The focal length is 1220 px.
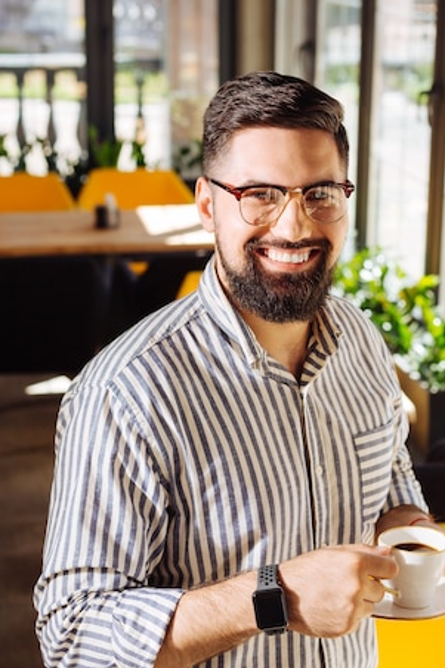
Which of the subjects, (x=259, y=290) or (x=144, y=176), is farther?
(x=144, y=176)

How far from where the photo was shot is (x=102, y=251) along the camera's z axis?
5.73 meters

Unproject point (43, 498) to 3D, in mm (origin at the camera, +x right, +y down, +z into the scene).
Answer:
(-723, 665, 4966)

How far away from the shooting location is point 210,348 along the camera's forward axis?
159 centimetres

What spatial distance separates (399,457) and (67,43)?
6.80 meters

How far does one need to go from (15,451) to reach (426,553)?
3992 millimetres

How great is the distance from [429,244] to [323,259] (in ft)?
13.4

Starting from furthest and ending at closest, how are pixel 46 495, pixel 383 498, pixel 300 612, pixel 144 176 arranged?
pixel 144 176
pixel 46 495
pixel 383 498
pixel 300 612

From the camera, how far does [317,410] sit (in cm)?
165

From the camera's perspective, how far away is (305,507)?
5.27 feet

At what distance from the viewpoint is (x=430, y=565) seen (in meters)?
1.63

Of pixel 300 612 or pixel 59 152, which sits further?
pixel 59 152

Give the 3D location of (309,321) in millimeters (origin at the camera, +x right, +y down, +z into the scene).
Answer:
(119, -17, 1655)

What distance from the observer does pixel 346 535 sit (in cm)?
169

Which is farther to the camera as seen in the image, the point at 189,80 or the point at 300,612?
the point at 189,80

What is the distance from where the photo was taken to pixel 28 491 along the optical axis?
5.02 m

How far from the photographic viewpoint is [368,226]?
6622 millimetres

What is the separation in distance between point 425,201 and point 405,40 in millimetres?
809

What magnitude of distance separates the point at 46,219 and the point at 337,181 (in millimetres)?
4811

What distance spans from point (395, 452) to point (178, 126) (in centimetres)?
682

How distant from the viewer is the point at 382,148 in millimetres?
6285

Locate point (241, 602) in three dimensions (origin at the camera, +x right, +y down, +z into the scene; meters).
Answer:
(0.02, 0.31, 1.40)

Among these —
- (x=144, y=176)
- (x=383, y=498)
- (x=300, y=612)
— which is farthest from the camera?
(x=144, y=176)
